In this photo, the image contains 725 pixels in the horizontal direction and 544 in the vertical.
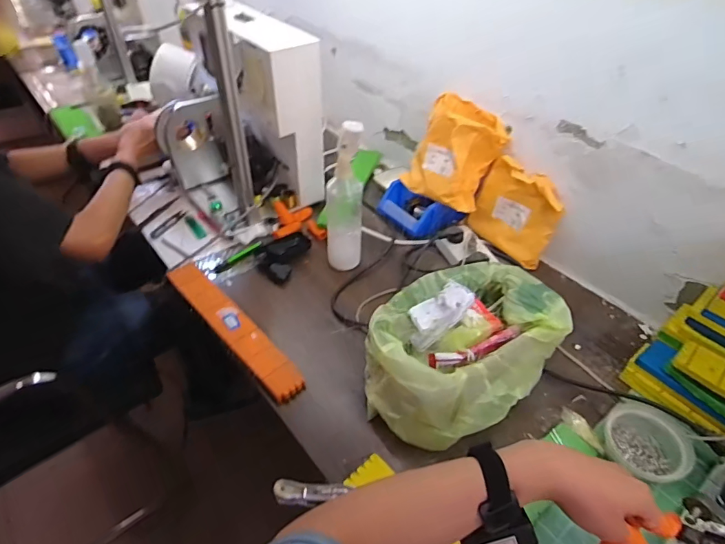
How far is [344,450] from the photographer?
0.582 metres

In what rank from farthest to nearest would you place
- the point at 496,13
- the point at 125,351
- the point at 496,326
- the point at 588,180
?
1. the point at 496,13
2. the point at 125,351
3. the point at 588,180
4. the point at 496,326

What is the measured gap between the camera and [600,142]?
0.682 m

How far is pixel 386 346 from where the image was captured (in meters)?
0.568

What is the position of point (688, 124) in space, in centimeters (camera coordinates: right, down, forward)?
(51.2, -23.2, 69.3)

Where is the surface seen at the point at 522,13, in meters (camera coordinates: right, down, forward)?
(0.336, -0.544, 0.927)

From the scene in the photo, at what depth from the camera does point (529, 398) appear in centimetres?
63.6

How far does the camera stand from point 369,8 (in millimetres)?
1152

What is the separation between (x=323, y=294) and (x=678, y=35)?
2.225 feet

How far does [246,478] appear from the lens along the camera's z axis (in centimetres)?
118.6

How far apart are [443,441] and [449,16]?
96.9 cm

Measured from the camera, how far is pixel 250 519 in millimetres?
1156

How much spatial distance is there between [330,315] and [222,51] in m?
0.444

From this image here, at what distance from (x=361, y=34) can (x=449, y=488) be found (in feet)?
3.831

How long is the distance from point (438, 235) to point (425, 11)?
62.6 cm

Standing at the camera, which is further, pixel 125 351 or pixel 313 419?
pixel 125 351

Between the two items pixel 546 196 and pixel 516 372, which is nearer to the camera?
pixel 516 372

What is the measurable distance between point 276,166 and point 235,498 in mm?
860

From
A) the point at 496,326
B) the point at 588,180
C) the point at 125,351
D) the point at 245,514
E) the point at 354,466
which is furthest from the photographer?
the point at 245,514

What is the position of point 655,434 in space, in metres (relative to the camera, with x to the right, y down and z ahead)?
(0.379, 0.210, 0.571)

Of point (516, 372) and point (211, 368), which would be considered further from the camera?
point (211, 368)

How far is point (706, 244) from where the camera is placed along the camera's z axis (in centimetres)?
61.7

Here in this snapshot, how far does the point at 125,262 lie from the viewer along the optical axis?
1081mm
